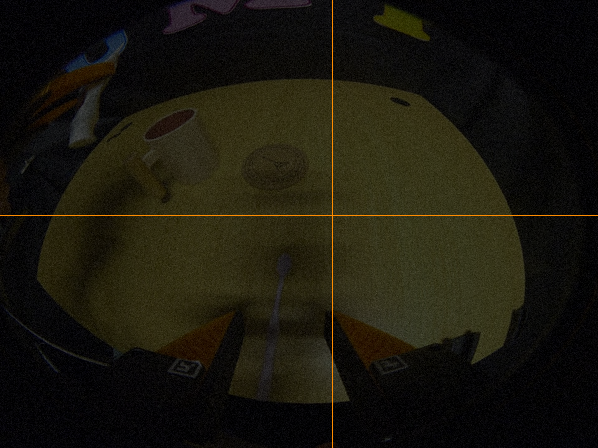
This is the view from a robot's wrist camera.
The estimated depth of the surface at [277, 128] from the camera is 30.2 cm.
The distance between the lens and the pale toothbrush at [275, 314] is 16.5 cm.
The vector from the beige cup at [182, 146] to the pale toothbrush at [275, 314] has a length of 23.6 cm.
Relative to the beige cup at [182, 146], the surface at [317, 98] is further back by 16.8 cm.
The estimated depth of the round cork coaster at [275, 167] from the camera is 25.4 cm.
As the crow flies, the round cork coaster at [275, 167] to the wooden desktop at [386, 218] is 15.8 cm.
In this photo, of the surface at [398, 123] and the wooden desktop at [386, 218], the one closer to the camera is the wooden desktop at [386, 218].
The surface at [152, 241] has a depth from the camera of 20.7 cm.
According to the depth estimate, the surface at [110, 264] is 18.9 cm from the camera.
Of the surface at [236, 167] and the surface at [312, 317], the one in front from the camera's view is the surface at [312, 317].
